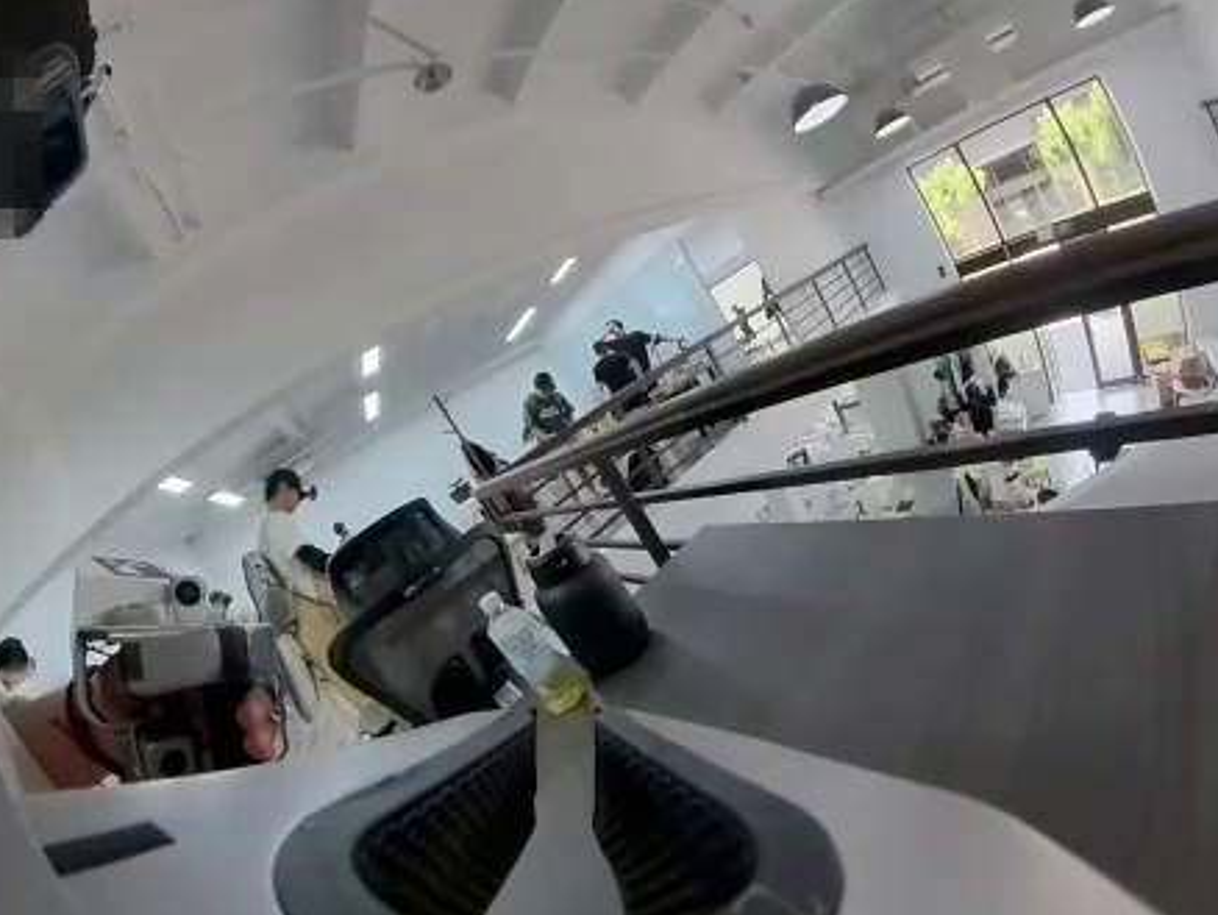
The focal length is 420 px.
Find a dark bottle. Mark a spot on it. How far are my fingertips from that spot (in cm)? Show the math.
Where the fingertips would meet: at (536, 718), depth ≈ 10.7 cm
Dark bottle: at (593, 604), depth ≈ 57.1 cm
Forward = object depth - fingertip depth = 57.1 - 10.7 = 46.4 cm
Right of the fingertips ≈ 4.9 cm
Down from the fingertips ≈ 6.2 cm
Distance = √(forward² + right² + down²) = √(46.4² + 4.9² + 6.2²) = 47.1 cm
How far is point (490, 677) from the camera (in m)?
1.05
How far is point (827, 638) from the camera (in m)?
0.42
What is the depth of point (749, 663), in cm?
46.7
